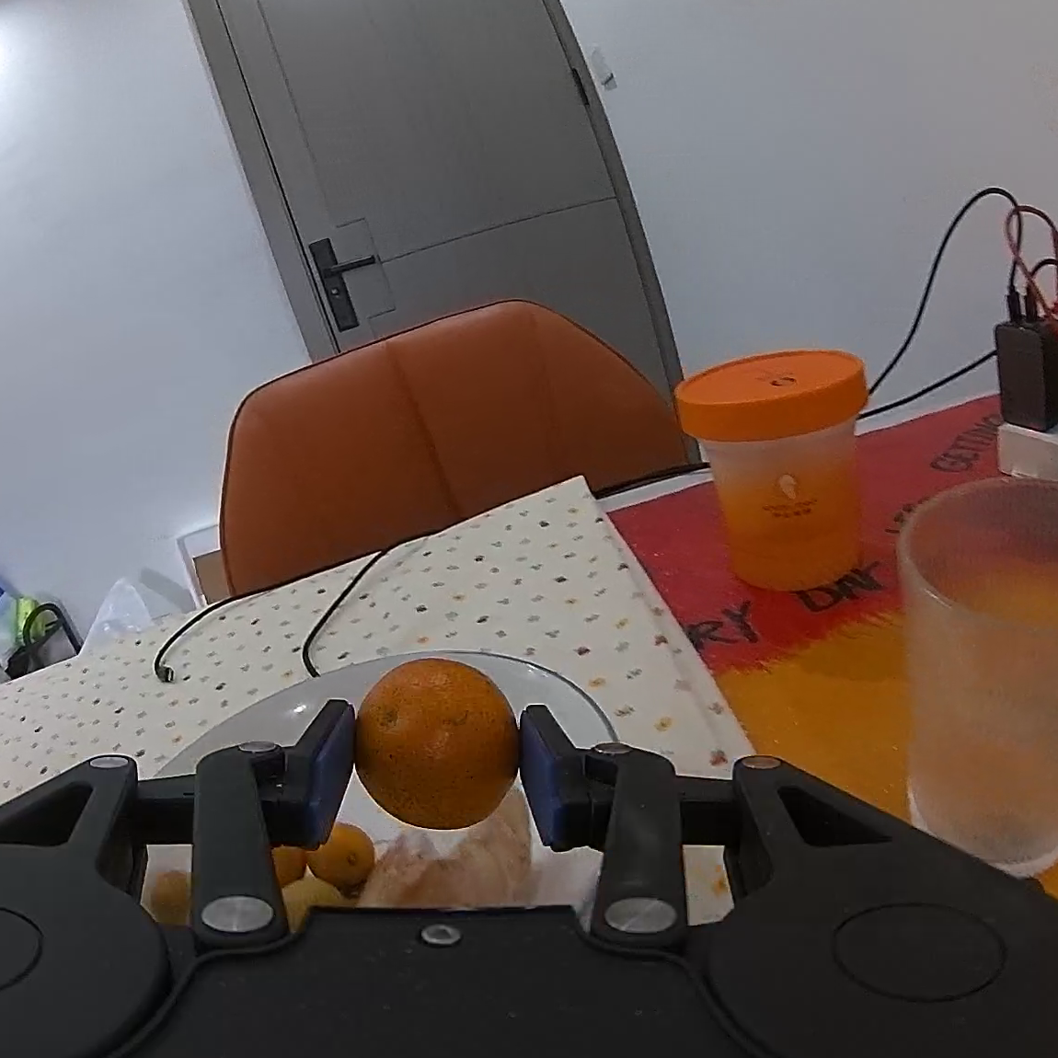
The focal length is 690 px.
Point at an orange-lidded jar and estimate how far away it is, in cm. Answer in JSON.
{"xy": [771, 419], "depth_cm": 27.6}
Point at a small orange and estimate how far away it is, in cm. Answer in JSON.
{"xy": [433, 727], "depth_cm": 12.6}
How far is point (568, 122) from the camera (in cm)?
141.3
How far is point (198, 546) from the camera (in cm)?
175.6
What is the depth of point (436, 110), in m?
1.399
